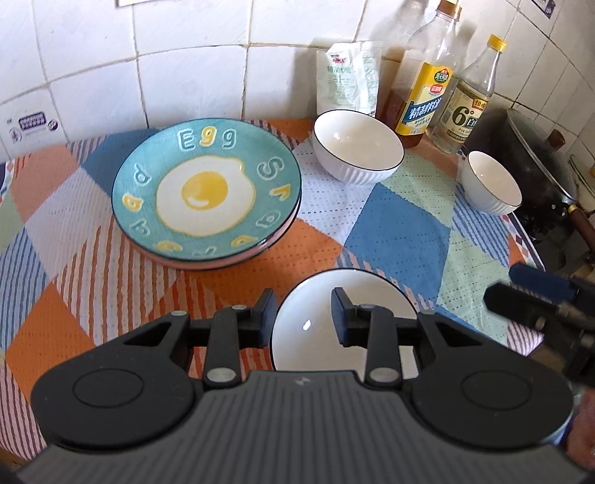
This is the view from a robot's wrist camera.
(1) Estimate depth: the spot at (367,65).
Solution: Around 0.346m.
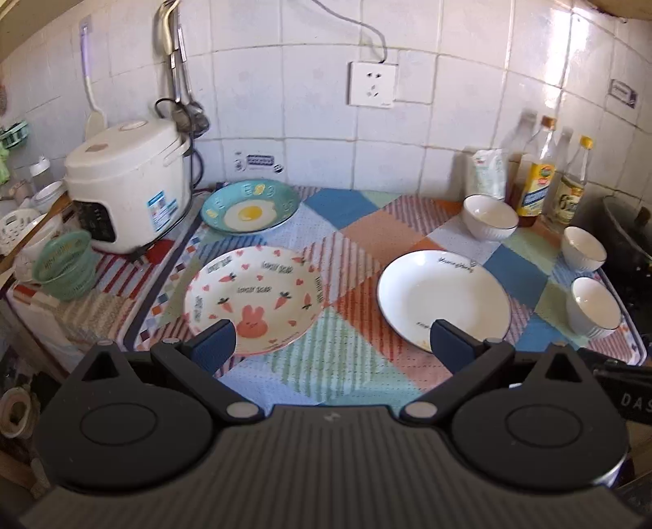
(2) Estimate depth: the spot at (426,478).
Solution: Around 0.042m.
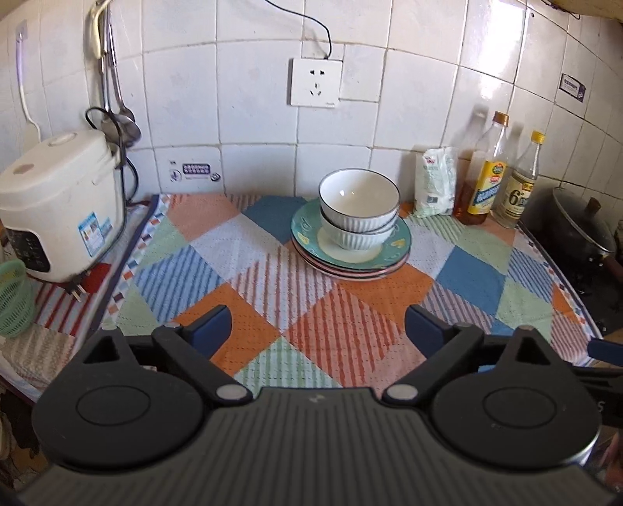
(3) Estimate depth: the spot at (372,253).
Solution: Around 0.468m.
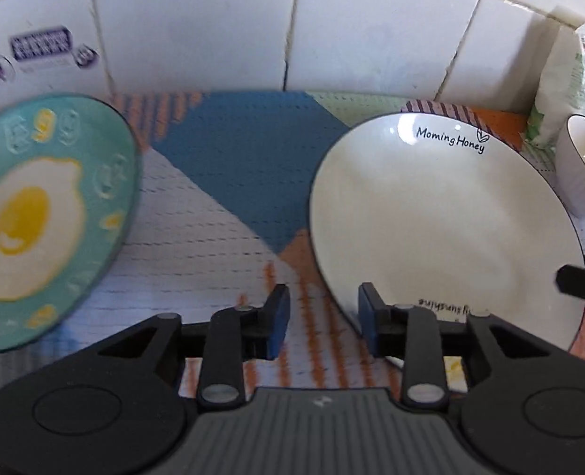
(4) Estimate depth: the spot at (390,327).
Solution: Around 0.102m.
